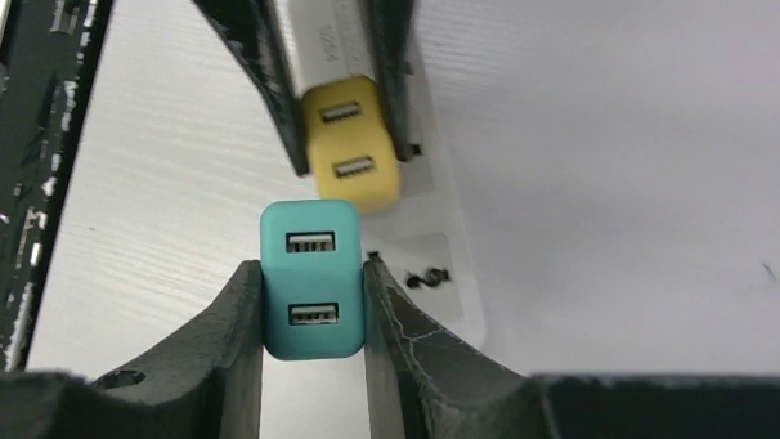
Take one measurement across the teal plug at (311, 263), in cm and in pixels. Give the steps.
Actual size ≈ 3.9 cm
Opposite edges: (309, 199), (315, 359)
Apparent size = sqrt((315 - 309)^2 + (359 - 199)^2) = 160 px
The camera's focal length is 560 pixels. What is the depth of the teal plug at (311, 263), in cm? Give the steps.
Distance from the camera = focal length * actual size / apparent size = 560 * 3.9 / 160 = 13.7 cm
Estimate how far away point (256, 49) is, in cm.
14.4
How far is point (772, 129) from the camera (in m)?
0.221
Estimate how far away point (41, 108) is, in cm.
27.4
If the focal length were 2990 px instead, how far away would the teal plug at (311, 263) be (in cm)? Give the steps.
Distance from the camera = focal length * actual size / apparent size = 2990 * 3.9 / 160 = 72.9 cm
